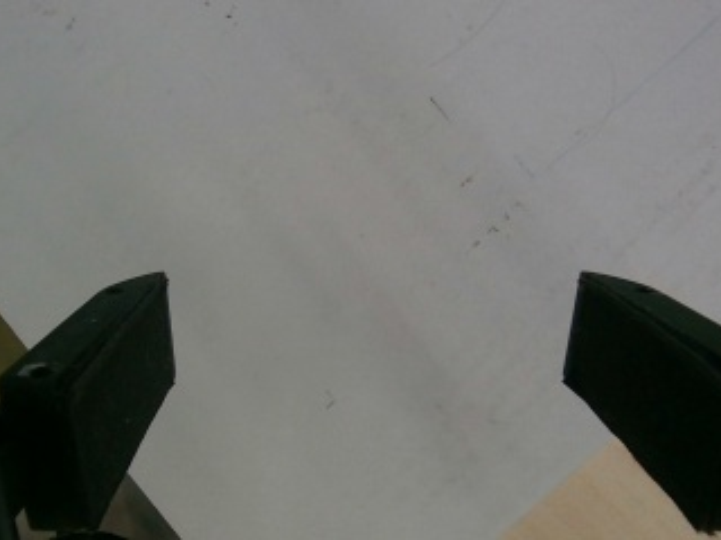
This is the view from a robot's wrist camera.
Estimate how far the sheet at (321,203) lies from point (582,478) in the physical scene.
A) 19.3 cm
B) 41.9 cm
-> A) 19.3 cm
If I'm looking through this camera, how far away is point (28,239)?
A) 107.5 cm
B) 50.4 cm
C) 23.6 cm
D) 229.4 cm
-> C) 23.6 cm
Where along the depth axis is point (408,145), counting from the camera?
A) 36.8 cm
B) 25.0 cm
C) 16.9 cm
-> B) 25.0 cm
What is the depth value of point (91,505)?
A) 3.2 cm
B) 6.7 cm
C) 1.5 cm
D) 0.7 cm
-> B) 6.7 cm
For this image, determine the depth of the sheet at (321,203).
A) 13.2 cm
B) 45.8 cm
C) 24.6 cm
-> C) 24.6 cm
